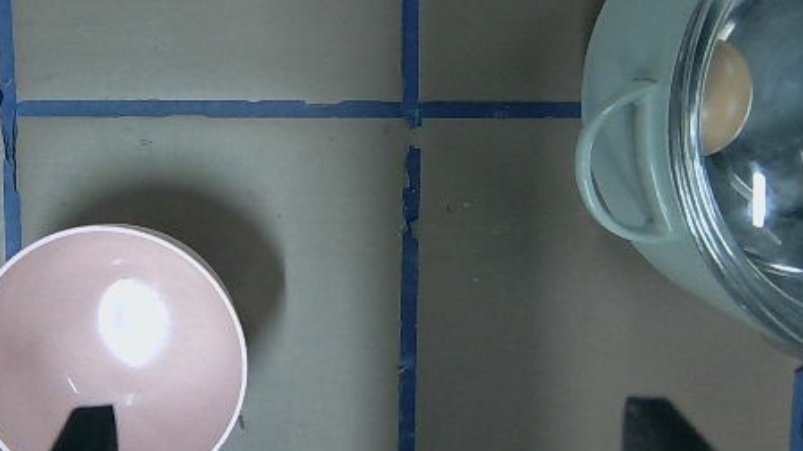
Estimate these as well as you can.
Question: For the fingertips to meet the egg, what sideways, vertical and forward/back shift is required? [inches] Answer in JSON. Positive means right and down and forward.
Answer: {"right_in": 7.7, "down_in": -1.6, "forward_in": 10.1}

Question: Would moving the gripper 30 inches in its pointing direction leave it still before the pink bowl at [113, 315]? Answer in JSON.
Answer: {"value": false}

Question: Camera view: the pink bowl left or right of the gripper? Answer in JSON.
Answer: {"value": "left"}

